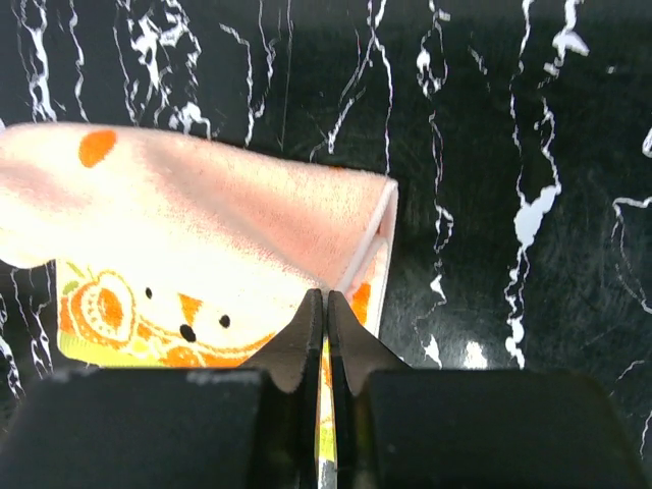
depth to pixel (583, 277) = 17 centimetres.
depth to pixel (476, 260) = 19 centimetres.
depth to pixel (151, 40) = 23 centimetres.
